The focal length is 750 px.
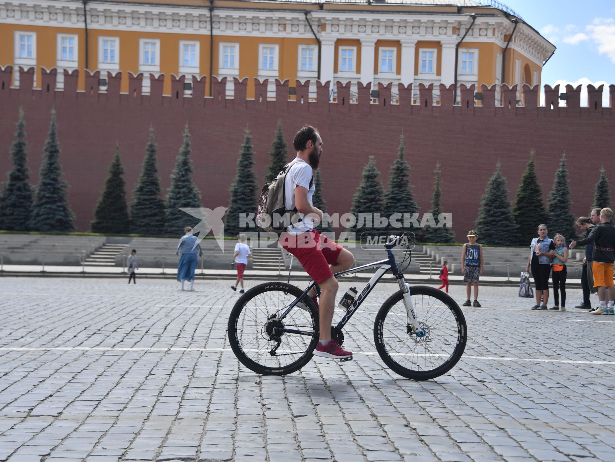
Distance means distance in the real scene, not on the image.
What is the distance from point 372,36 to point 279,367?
37.9 meters

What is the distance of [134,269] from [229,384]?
13.8 m

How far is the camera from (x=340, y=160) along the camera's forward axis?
34551 millimetres

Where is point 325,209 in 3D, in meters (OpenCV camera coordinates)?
(0.80, -0.97, 33.87)

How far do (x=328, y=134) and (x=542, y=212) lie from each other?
33.3ft

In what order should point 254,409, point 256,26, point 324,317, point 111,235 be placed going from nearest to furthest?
point 254,409 → point 324,317 → point 111,235 → point 256,26

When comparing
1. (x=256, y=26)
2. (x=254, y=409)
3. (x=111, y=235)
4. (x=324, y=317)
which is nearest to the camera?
(x=254, y=409)

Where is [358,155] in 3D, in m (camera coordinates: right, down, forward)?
(2.37, -3.51, 34.57)

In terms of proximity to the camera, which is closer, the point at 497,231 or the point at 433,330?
the point at 433,330

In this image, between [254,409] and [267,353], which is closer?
[254,409]

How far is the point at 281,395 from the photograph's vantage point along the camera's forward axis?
13.9ft

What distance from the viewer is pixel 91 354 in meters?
5.66

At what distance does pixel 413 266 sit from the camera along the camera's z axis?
84.9 ft

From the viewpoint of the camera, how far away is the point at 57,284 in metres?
16.1

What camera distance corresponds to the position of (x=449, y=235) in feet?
106

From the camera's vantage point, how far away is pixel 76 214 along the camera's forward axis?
33808 millimetres

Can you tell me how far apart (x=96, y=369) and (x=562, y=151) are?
106ft

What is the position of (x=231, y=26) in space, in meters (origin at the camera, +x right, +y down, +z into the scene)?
(-4.20, -11.25, 41.16)

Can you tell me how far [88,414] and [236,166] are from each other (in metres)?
30.7

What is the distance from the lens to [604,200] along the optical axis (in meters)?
33.8

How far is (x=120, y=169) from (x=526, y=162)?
60.4 ft

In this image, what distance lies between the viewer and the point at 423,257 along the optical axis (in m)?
29.0

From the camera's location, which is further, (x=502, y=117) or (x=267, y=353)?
(x=502, y=117)
